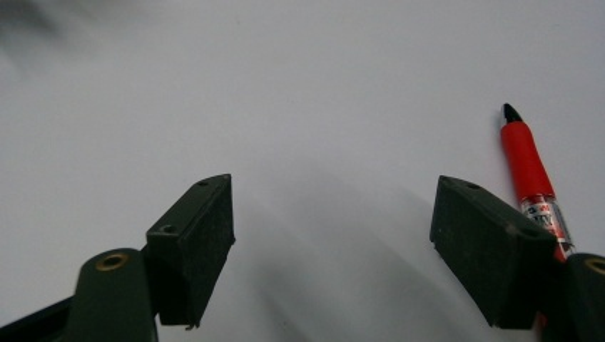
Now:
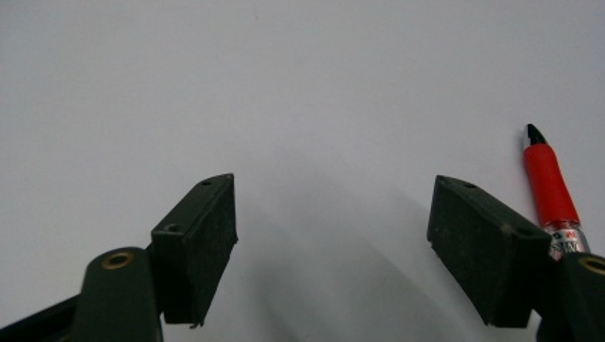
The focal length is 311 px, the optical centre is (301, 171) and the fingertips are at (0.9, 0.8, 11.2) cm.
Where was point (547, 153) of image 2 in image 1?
[522, 130]
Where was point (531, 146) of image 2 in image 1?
[507, 124]
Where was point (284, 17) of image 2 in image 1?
[266, 20]
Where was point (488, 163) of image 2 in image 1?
[466, 145]
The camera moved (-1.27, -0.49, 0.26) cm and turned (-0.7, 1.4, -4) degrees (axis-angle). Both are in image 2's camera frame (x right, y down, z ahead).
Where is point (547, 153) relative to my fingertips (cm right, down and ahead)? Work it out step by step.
Same point in image 1: (522, 130)
Lens distortion: small
Corrected for the turn = (522, 130) rotated by (0.7, -1.4, 4) degrees = (513, 142)
Disparity in x = 513 - 547 = -34 px
Pixels from centre = 513 - 301 = 212 px
Depth = (focal length * move right - pixels from centre * move ahead) / disparity = (311 * (-1.27) - 212 * 0.26) / (-34) = (-394.97 - 55.12) / (-34) = -450.09 / (-34) = 13.2 cm
Right of the camera ≈ 10.6 cm
Down from the camera ≈ -0.8 cm
Offset = (right, down, depth) - fingertips = (10.6, -0.8, 13.2) - (0.9, 0.8, 11.2) = (9.7, -1.6, 2.0) cm
Would closing now pinch that exact spot? no
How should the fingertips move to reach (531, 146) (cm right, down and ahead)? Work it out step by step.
Same point in image 1: (507, 124)
Lens distortion: small
Corrected for the turn = (507, 124) rotated by (0.7, -1.4, 4) degrees = (499, 135)
Disparity in x = 499 - 531 = -32 px
Pixels from centre = 499 - 301 = 198 px
Depth = (focal length * move right - pixels from centre * move ahead) / disparity = (311 * (-1.27) - 198 * 0.26) / (-32) = (-394.97 - 51.48) / (-32) = -446.45 / (-32) = 14.0 cm
Right of the camera = (x - centre x) * depth / focal length = (531 - 301) * 14.0 / 311 = 10.4 cm
Down from the camera = (y - centre y) * depth / focal length = (146 - 171) * 14.0 / 311 = -1.1 cm
Offset = (right, down, depth) - fingertips = (10.4, -1.1, 14.0) - (0.9, 0.8, 11.2) = (9.5, -1.9, 2.8) cm
Would closing now pinch that exact spot? no
